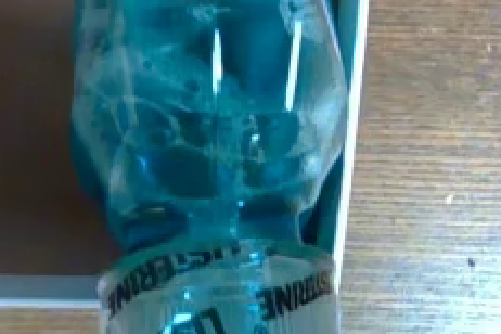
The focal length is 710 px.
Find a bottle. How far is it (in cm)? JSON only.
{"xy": [209, 98], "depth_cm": 8.6}
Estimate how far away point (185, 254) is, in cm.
8.6
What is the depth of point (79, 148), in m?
0.095
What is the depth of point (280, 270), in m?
0.086
